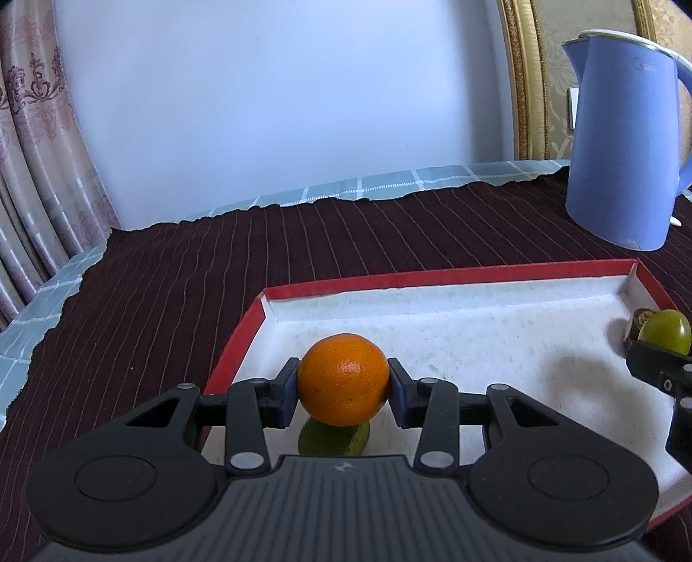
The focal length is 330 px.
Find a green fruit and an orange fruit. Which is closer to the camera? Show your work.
Green fruit: pixel (320, 439), depth ≈ 14.8 cm
Orange fruit: pixel (342, 383), depth ≈ 12.1 cm
Depths: 12.1 < 14.8
Closer to the camera: orange fruit
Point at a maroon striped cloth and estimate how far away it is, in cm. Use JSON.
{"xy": [152, 317], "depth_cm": 31.6}
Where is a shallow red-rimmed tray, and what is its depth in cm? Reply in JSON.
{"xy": [539, 328], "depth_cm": 20.3}
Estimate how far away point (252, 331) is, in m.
0.229
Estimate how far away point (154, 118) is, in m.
0.710
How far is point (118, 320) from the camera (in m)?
0.325
